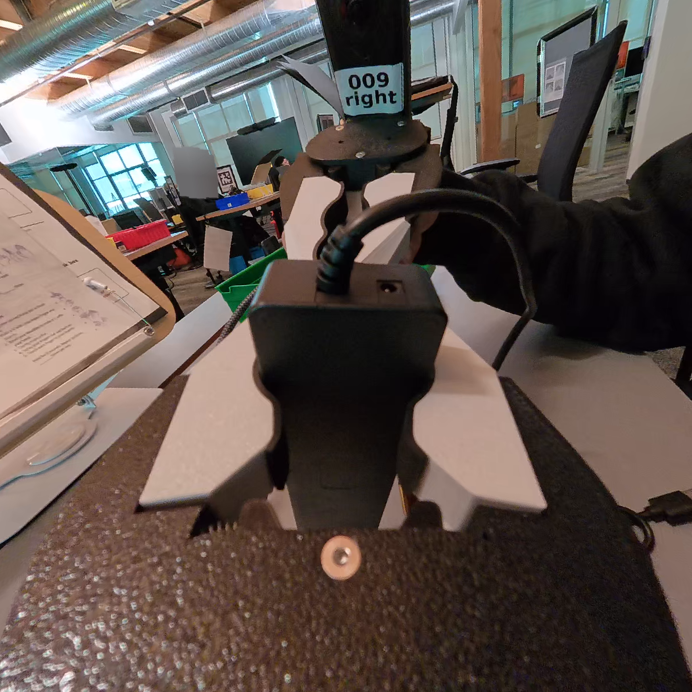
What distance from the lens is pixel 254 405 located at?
83 millimetres

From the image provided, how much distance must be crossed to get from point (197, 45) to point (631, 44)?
20.118 ft

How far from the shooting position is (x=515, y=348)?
35.7cm

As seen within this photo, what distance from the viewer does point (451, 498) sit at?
0.217ft

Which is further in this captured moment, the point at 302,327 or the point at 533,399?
the point at 533,399

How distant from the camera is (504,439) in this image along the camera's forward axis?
0.245ft

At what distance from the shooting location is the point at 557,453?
7.2 cm

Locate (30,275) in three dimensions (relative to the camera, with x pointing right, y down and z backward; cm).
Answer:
(-33.9, -7.6, -33.8)

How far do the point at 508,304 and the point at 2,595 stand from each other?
0.498 m

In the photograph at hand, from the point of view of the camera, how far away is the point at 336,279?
0.071 metres

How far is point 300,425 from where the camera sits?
9.6 cm

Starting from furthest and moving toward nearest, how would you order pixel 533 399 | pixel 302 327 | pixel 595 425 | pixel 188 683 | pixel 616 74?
1. pixel 616 74
2. pixel 533 399
3. pixel 595 425
4. pixel 302 327
5. pixel 188 683

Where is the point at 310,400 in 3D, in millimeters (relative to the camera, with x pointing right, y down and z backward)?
(-10, 15, -89)

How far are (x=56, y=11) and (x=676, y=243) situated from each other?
5.216 m

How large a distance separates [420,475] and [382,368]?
0.086 ft

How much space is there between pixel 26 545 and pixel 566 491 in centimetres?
42.9

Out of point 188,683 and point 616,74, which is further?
point 616,74

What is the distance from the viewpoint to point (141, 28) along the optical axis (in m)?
4.044

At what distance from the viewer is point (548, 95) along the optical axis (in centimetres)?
148.5

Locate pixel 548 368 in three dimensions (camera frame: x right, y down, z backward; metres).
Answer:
(0.200, 0.022, -0.319)

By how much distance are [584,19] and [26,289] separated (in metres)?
1.998

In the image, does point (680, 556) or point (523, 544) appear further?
point (680, 556)

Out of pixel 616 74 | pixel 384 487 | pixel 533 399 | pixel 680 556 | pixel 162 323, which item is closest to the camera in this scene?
pixel 384 487
